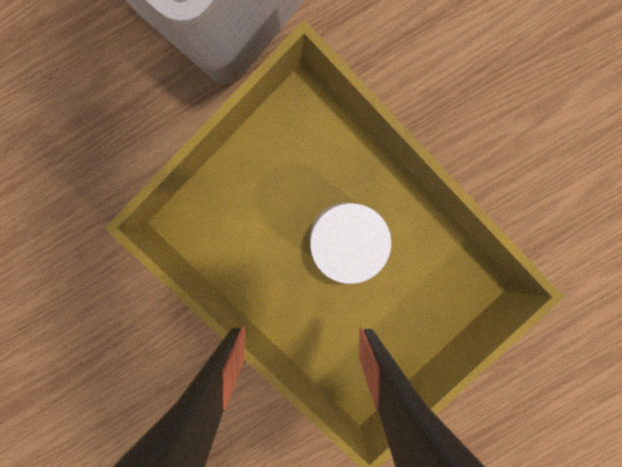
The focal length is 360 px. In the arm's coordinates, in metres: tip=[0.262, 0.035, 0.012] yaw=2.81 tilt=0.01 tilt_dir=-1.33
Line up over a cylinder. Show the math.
Cylinder: at (350, 242)
Spot straight below the gripper: (303, 285)
Gap right in the image ≈ 0.027 m
Gap up in the image ≈ 0.035 m
Image right, in the arm's axes = (cos(yaw), sin(yaw)) = (cos(2.81), sin(2.81)) = (-0.946, 0.326)
Image up, in the arm's axes = (-sin(yaw), cos(yaw)) = (-0.326, -0.946)
Move = gap right * image right + gap up * image up = 0.027 * (-0.946, 0.326) + 0.035 * (-0.326, -0.946) = (-0.037, -0.024) m
Goal = tip + move = (0.262, 0.035) + (-0.037, -0.024) = (0.225, 0.011) m
Distance to move = sqrt((-0.037)^2 + (-0.024)^2) = 0.044 m
Lined up before the move (within 0.02 m)? 0.044 >= 0.02, so no
